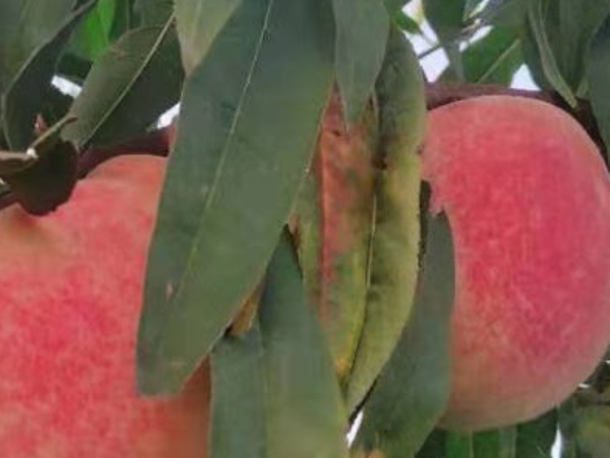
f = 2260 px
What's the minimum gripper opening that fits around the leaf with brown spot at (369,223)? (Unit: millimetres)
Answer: 25mm, roughly.
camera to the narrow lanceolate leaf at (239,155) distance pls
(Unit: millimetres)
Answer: The depth is 443mm.
